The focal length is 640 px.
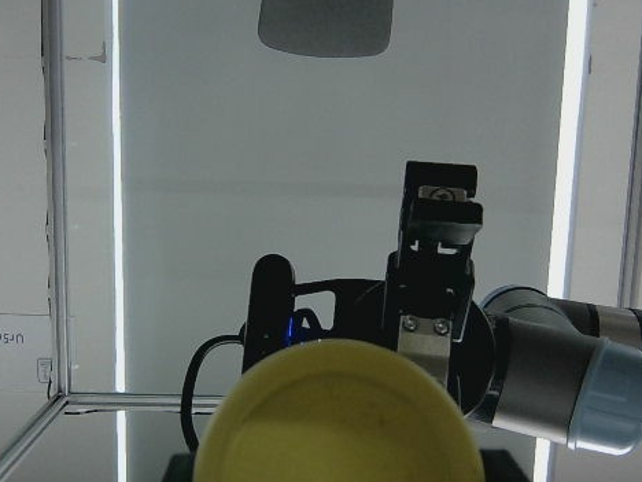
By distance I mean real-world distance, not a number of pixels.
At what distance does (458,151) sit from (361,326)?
224.5 cm

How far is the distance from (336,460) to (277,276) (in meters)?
0.198

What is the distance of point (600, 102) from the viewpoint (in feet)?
8.074

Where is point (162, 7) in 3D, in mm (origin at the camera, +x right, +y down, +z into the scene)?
(-581, -855, 2326)

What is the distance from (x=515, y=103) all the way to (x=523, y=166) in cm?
23.9

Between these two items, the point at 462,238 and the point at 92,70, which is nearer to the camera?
the point at 462,238

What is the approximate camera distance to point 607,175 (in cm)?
250.3

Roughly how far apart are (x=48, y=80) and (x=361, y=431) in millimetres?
1219

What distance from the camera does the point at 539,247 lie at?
253.2 centimetres

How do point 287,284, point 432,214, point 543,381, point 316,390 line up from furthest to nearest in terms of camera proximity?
point 543,381
point 287,284
point 432,214
point 316,390

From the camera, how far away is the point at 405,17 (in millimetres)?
2362

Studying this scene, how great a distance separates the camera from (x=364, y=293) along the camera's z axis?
30.7cm

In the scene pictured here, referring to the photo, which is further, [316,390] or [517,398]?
[517,398]

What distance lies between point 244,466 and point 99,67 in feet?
8.057

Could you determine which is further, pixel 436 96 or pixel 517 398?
pixel 436 96

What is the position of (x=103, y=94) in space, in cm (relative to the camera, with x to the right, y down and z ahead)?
(-81.5, -55.1, 236.5)

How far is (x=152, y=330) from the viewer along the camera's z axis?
250.8 centimetres

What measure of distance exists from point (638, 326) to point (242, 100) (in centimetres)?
202.9

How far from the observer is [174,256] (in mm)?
2469

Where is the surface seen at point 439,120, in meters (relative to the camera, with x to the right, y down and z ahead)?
(0.445, -0.454, 2.431)

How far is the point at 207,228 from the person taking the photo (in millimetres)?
2458

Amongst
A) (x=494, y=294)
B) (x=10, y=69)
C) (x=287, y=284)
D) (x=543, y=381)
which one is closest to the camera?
(x=287, y=284)

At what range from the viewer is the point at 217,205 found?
2.445 m
